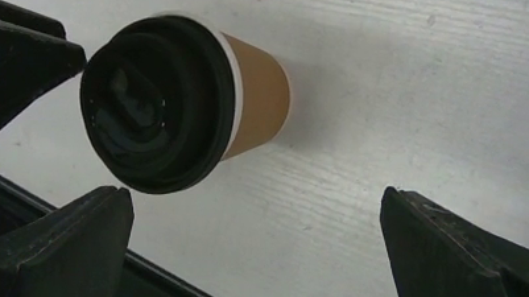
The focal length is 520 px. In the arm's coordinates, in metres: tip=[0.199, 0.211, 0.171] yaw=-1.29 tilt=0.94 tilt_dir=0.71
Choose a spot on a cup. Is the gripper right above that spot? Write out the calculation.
Cup: at (182, 97)
Going straight down, the gripper lands at: (399, 128)
Offset right in the image ≈ -0.071 m
Offset up in the image ≈ 0.020 m
Image right, in the arm's axes = (cos(yaw), sin(yaw)) = (cos(-1.29), sin(-1.29)) = (0.277, -0.961)
Image up, in the arm's axes = (-sin(yaw), cos(yaw)) = (0.961, 0.277)
Move = offset right × image right + offset up × image up = -0.071 × (0.277, -0.961) + 0.020 × (0.961, 0.277) = (0.000, 0.074) m
Goal = tip + move = (0.199, 0.211) + (0.000, 0.074) = (0.199, 0.285) m
Length of the move = √(0.000² + 0.074²) = 0.074 m
Lined up (within 0.02 m)? 0.074 ≥ 0.02, so no
